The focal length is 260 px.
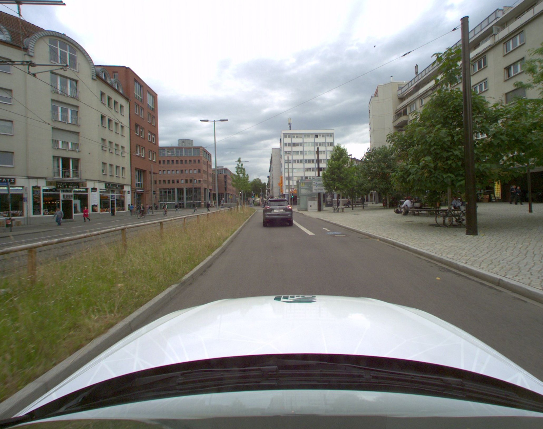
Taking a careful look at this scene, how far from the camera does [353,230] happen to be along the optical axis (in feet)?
39.3

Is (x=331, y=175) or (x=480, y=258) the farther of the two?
(x=331, y=175)

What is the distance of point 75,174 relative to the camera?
104 feet

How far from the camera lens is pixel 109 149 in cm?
3498

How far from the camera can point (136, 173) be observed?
155 ft

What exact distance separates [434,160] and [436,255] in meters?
6.16

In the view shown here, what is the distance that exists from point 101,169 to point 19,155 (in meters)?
7.39

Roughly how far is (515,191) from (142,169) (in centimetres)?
4913

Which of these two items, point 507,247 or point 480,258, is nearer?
point 480,258

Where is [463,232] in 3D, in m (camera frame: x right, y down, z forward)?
(7.52, 0.69, 9.42)

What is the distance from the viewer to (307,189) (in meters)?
35.7

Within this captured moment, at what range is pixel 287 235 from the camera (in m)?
11.3

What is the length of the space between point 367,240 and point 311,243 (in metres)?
2.12

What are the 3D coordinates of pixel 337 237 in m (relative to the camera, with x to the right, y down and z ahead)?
(2.67, 0.91, 10.09)

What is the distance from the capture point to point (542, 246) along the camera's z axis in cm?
658

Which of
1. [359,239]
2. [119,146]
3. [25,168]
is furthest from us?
[119,146]

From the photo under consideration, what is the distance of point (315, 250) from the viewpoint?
779cm

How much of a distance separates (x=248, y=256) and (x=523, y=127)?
1088 cm

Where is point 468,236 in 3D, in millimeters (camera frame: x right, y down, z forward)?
(7023, 769, 8553)

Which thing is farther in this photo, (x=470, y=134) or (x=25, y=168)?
(x=25, y=168)

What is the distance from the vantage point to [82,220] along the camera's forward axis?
101 feet

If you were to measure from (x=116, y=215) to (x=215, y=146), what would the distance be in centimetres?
2192

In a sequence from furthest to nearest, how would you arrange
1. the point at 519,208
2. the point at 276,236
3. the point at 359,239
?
the point at 519,208 > the point at 276,236 > the point at 359,239
